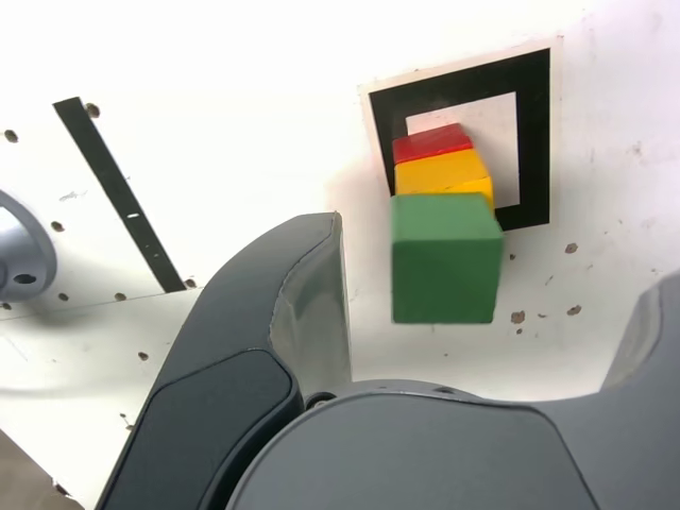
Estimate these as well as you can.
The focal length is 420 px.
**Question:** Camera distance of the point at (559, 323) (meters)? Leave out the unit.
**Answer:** 0.311

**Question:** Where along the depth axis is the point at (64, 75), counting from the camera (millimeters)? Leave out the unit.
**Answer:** 245

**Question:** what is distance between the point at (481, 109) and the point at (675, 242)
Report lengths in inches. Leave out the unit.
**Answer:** 6.3

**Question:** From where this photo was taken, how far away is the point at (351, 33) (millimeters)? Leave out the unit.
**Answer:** 220

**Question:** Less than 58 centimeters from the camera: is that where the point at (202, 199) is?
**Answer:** Yes

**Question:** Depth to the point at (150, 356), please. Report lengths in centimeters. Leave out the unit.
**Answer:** 37.1

